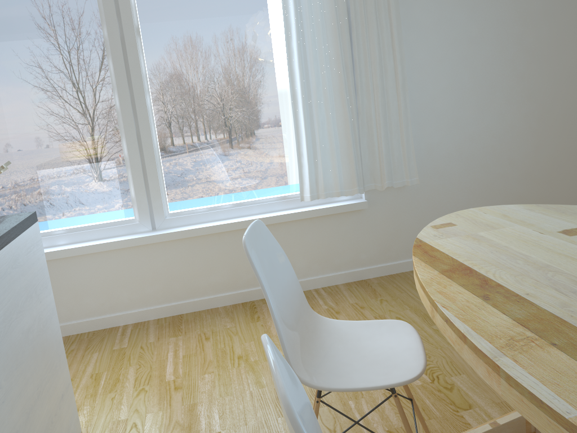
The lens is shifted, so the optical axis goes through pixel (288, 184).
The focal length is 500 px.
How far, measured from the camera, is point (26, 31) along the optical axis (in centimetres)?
282

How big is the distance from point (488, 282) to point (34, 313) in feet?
4.90

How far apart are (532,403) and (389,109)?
2451mm

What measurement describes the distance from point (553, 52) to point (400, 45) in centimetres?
115

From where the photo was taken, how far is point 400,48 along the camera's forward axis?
3112 millimetres

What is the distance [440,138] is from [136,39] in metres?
2.02

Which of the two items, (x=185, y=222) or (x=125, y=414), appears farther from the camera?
(x=185, y=222)

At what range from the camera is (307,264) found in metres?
3.28

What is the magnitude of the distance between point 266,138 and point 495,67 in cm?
161

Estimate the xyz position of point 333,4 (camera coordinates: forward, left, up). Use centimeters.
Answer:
(295, -27, 107)

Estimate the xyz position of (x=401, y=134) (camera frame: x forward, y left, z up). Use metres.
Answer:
(3.20, -0.72, 0.32)

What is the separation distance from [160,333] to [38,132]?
1375 mm

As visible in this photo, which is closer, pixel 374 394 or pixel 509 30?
pixel 374 394

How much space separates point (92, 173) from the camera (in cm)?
300

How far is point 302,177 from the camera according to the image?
3125 mm

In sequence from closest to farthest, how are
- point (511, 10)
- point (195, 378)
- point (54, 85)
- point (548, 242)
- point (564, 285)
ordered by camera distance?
point (564, 285), point (548, 242), point (195, 378), point (54, 85), point (511, 10)

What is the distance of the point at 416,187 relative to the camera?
3354 mm

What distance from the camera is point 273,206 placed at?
3232 millimetres

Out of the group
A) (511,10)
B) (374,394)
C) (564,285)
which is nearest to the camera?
(564,285)

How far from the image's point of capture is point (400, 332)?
165 centimetres

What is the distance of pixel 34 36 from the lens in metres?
2.83

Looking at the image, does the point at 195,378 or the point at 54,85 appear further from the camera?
the point at 54,85

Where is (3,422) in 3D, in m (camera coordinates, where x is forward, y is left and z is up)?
(1.38, 0.79, -0.66)
